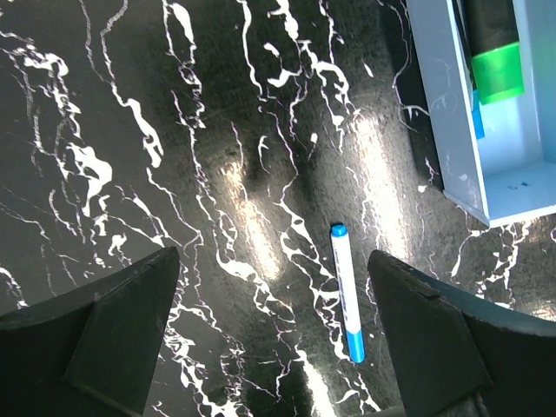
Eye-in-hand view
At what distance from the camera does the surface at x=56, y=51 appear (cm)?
Around 24 cm.

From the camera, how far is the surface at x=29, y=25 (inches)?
About 9 in.

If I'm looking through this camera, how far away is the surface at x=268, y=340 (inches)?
12 in, roughly.

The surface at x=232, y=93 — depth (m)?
Looks like 0.25 m.

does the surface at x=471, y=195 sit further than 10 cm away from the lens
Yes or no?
Yes

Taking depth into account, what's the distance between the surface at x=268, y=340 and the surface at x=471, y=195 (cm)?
Around 20 cm.

